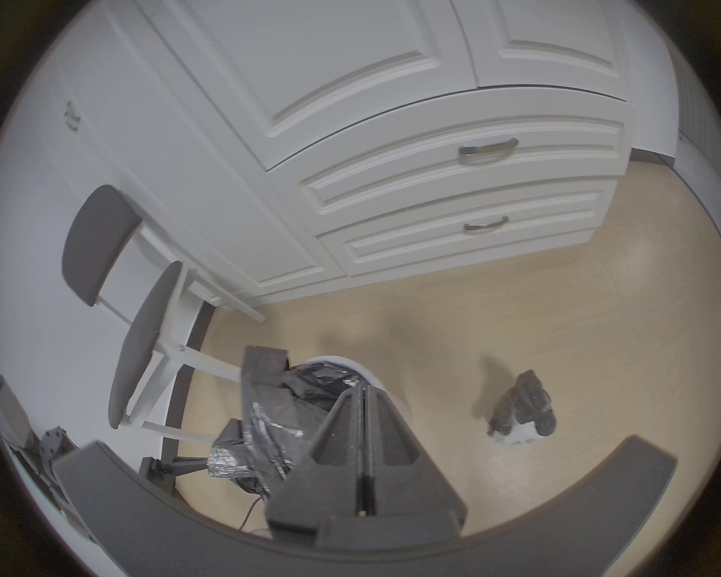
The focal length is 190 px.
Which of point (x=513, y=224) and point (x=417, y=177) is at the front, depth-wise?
point (x=417, y=177)
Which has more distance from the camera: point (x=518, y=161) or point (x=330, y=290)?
point (x=330, y=290)
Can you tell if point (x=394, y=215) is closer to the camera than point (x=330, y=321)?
yes
